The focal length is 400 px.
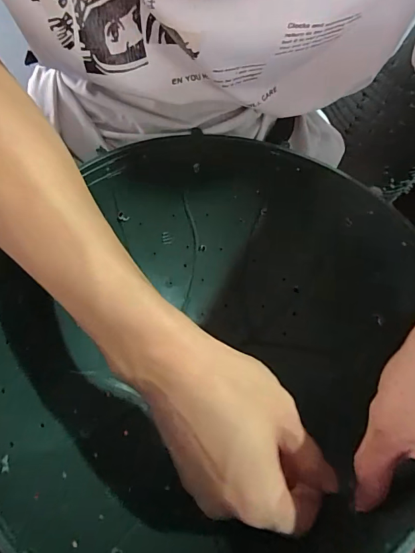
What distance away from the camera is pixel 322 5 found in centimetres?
23.0

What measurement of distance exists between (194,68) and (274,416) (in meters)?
0.25

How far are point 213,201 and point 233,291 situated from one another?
9.3 cm

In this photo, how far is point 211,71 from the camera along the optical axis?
268 millimetres

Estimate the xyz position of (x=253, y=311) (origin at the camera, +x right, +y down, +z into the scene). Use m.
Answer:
(0.043, 0.032, 0.406)

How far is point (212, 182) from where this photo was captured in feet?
1.23

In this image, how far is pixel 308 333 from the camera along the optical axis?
15.05 inches

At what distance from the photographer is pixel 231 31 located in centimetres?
23.3

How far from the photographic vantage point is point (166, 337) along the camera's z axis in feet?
0.73

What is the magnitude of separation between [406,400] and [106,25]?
280 millimetres

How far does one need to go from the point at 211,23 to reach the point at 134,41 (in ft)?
0.21

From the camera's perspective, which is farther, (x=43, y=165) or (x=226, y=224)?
(x=226, y=224)

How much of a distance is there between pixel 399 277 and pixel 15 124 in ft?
0.97

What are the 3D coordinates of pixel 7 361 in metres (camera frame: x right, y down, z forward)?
(-0.136, 0.056, 0.266)

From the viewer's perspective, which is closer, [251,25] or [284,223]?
[251,25]

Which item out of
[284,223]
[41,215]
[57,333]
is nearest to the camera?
[41,215]

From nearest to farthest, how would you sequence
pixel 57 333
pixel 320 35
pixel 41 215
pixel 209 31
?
pixel 41 215, pixel 209 31, pixel 320 35, pixel 57 333

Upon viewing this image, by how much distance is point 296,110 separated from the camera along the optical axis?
1.176ft

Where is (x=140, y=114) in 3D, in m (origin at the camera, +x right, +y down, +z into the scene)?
(-0.061, -0.146, 0.334)

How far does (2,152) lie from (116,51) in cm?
11.5

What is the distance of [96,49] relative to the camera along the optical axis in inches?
9.53

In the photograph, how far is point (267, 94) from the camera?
0.33 metres

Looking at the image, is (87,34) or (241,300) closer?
(87,34)
